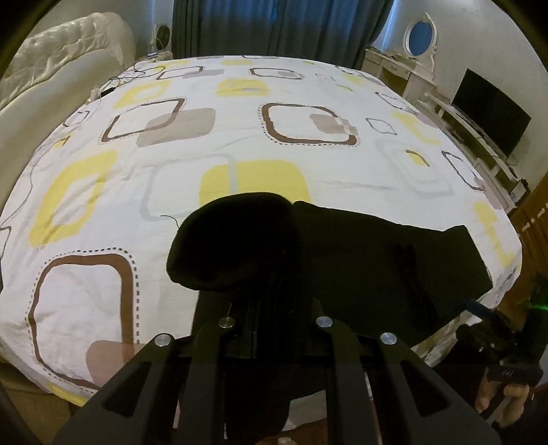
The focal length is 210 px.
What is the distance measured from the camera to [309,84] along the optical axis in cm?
73.3

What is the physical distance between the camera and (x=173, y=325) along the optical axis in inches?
7.85

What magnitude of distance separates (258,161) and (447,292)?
40.6 cm

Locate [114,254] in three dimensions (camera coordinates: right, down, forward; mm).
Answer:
(-230, 37, 232)

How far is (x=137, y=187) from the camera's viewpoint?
30.7 centimetres

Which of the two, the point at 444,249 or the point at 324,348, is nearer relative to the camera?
the point at 324,348

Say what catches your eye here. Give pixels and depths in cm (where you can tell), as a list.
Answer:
- padded headboard (58,58)
- bed sheet (171,143): 38.4 cm
- pants (394,260): 27.5 cm
- TV (489,109)

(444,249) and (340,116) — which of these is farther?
(340,116)

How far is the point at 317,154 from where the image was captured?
0.411 metres

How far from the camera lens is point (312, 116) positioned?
0.524 m

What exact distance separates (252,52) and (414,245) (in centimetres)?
291.9

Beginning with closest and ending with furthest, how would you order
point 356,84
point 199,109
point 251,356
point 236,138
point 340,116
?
point 251,356 < point 236,138 < point 199,109 < point 340,116 < point 356,84

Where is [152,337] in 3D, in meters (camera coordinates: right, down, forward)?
(-0.140, 0.124, 0.185)

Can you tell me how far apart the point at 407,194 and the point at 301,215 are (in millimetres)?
278

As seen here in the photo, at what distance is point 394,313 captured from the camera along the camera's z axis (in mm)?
229

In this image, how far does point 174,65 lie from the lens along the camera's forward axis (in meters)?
0.872

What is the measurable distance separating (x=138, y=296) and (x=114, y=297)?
38mm

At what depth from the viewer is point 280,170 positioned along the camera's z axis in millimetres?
365
